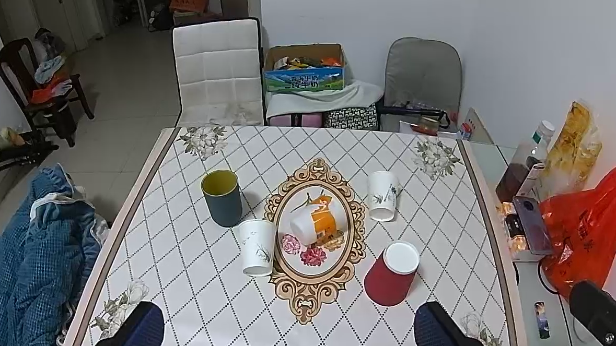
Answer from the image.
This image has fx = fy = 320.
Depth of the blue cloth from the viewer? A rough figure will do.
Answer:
Its depth is about 81 cm.
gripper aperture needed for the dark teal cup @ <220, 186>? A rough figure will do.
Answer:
Around 7 cm across.
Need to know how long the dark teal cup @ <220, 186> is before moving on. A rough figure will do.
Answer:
Probably 12 cm.
